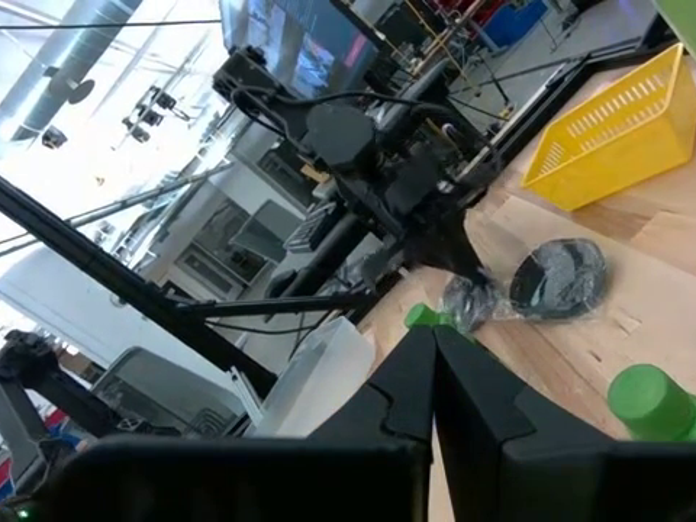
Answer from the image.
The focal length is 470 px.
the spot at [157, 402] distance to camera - 199 cm.
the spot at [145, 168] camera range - 401 cm.
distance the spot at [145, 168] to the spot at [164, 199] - 31 cm.
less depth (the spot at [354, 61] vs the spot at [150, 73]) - The spot at [354, 61].
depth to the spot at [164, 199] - 420 cm.
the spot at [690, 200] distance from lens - 33 cm.
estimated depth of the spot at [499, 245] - 54 cm.
